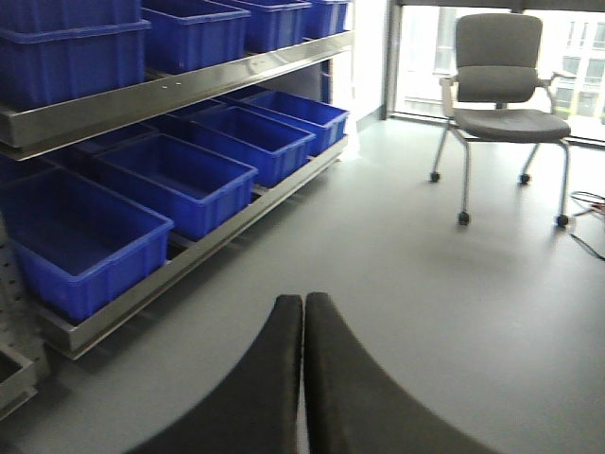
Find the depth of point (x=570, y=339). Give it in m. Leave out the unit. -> 1.46
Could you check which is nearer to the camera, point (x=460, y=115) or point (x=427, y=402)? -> point (x=427, y=402)
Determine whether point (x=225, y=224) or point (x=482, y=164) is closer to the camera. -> point (x=225, y=224)
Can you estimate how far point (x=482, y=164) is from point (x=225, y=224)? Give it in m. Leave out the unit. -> 1.79
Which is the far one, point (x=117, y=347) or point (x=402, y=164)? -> point (x=402, y=164)
